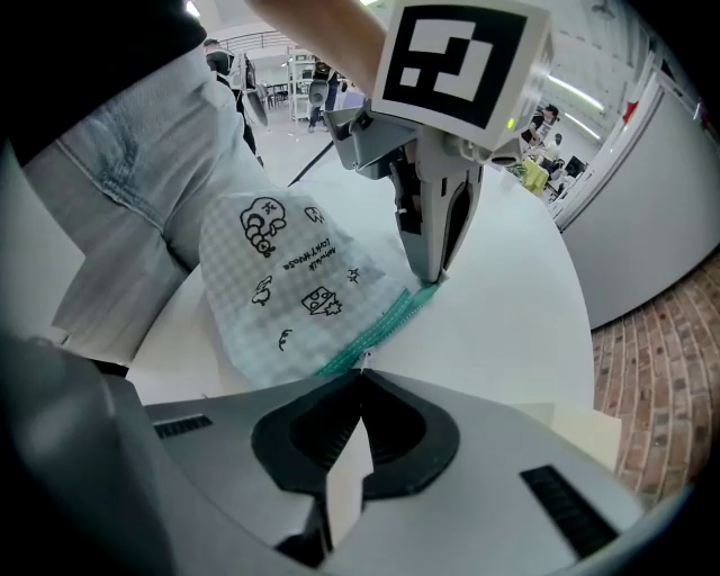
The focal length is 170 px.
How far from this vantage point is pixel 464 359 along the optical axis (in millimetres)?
137

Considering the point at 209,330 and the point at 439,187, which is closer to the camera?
the point at 439,187

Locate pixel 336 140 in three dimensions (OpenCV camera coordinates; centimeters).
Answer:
(-2.4, -14.0, 13.4)

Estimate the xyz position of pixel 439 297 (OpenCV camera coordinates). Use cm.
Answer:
(8.1, 1.3, 16.8)

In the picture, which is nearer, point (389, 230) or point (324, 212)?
point (324, 212)

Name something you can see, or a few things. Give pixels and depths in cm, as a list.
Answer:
- pouch (294, 281): 11.7 cm

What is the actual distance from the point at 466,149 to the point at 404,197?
2.18 inches

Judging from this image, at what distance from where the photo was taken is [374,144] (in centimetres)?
8.6

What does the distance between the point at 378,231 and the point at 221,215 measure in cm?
16.4

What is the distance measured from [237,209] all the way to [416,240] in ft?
0.47

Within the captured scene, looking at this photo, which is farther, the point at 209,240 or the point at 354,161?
the point at 354,161

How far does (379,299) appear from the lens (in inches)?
5.30

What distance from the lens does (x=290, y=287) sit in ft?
0.38

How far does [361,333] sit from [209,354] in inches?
5.41

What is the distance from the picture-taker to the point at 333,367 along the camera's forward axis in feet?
0.38

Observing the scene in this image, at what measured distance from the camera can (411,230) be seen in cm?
12.6

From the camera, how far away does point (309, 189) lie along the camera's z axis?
241 mm

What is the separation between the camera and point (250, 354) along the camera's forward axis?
0.09 metres
